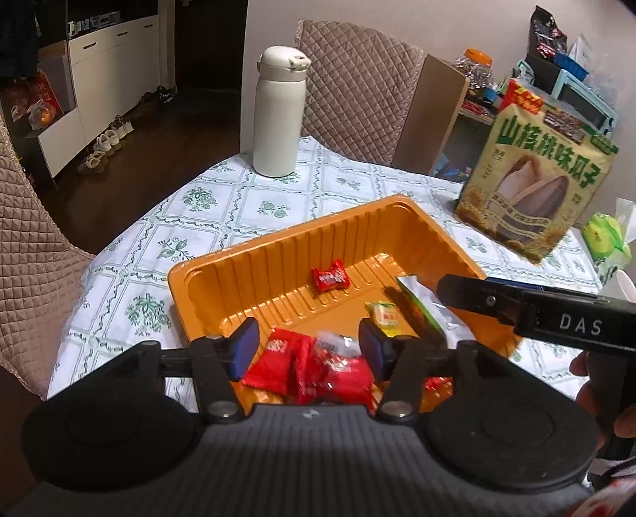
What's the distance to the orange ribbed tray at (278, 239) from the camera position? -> 25.8 cm
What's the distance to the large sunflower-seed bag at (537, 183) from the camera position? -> 31.3 cm
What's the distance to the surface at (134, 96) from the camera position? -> 192.6 cm
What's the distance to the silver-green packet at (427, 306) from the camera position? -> 27.8 cm
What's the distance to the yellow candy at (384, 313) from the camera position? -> 28.3 cm
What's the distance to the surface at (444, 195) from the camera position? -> 46.8 cm
